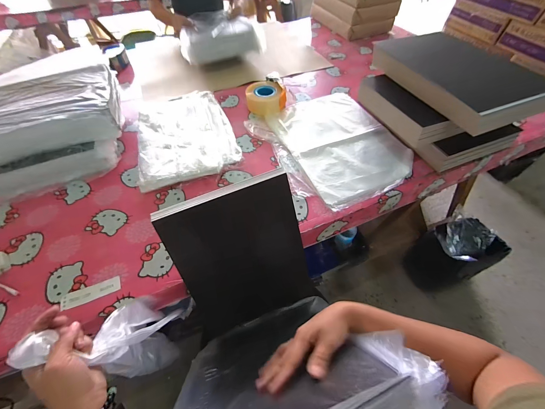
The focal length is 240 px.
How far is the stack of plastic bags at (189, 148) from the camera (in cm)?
72.0
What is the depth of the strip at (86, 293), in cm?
47.8
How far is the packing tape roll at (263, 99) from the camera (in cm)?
83.1
